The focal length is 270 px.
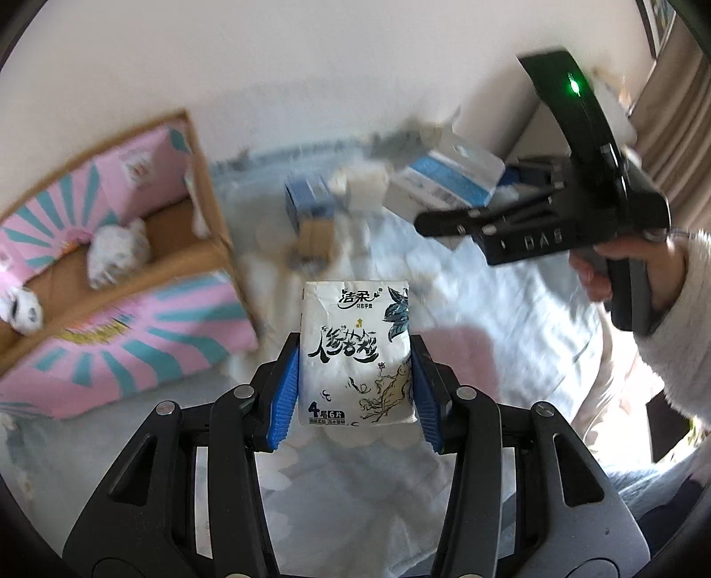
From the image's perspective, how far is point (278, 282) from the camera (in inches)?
8.40

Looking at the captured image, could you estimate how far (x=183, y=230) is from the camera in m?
0.202

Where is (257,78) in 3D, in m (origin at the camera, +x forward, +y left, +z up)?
(0.190, 0.090, 0.195)

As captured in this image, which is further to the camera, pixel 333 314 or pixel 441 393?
pixel 333 314

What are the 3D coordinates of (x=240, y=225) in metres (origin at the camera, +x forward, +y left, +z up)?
(0.235, 0.106, 0.056)

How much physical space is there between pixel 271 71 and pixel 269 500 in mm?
349

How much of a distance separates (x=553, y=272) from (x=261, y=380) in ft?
1.065

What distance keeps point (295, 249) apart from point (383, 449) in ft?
0.571

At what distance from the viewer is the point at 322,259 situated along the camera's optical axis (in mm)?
229

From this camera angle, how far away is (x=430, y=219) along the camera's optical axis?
16.7cm

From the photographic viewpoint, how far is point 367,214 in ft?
0.881

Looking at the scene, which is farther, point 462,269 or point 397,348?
point 462,269

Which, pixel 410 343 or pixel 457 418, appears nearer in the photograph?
pixel 457 418

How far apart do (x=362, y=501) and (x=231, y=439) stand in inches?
5.39

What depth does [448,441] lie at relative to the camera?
0.210ft

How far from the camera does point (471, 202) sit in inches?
6.83

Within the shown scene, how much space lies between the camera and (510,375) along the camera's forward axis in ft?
0.652
